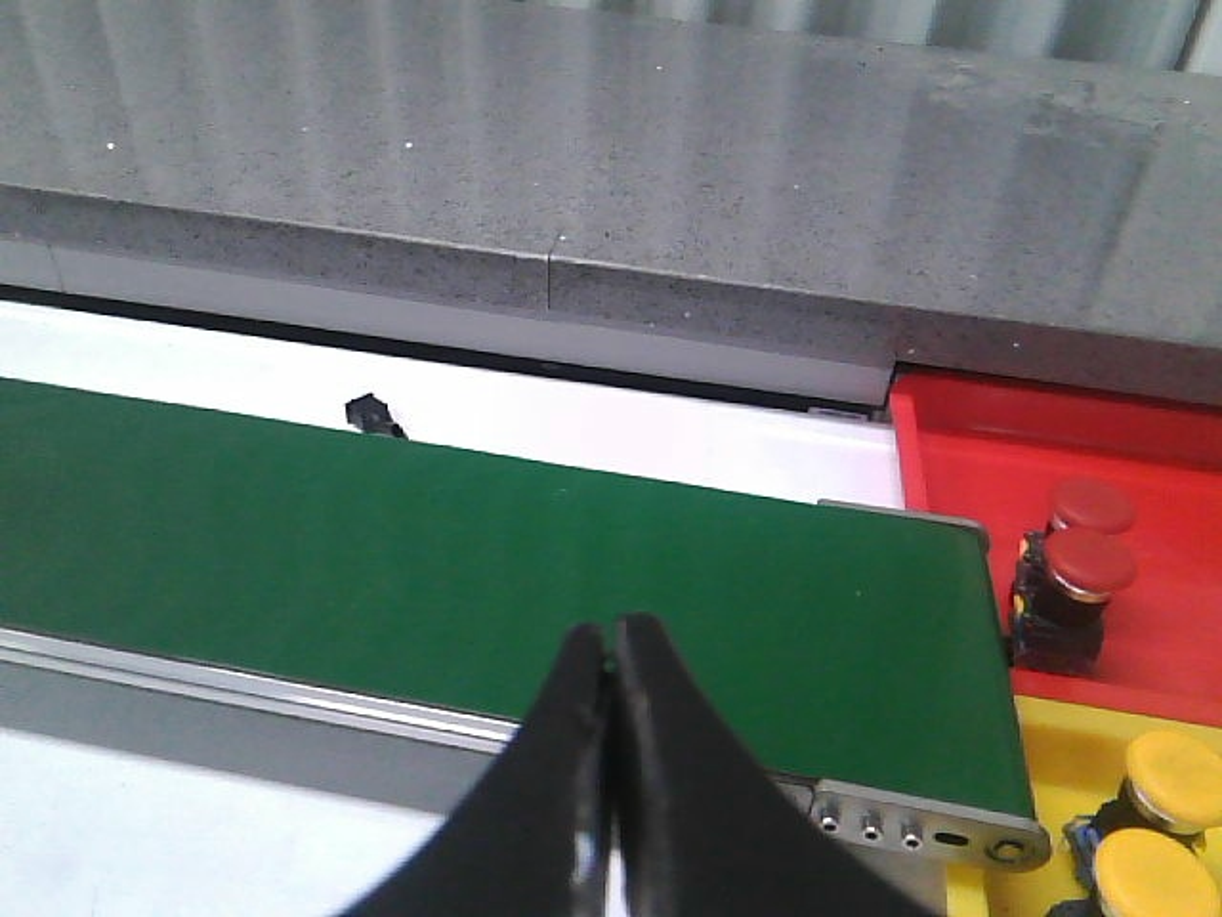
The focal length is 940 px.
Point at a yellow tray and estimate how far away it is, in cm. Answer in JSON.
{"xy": [1075, 744], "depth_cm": 40.6}
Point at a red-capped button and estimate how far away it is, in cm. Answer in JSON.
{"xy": [1093, 562], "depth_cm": 41.9}
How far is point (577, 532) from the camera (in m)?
0.426
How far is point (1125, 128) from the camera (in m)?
0.836
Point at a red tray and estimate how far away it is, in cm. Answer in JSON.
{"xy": [986, 444], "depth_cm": 60.4}
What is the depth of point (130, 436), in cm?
46.3
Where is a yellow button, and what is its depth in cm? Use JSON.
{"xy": [1173, 768], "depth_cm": 33.4}
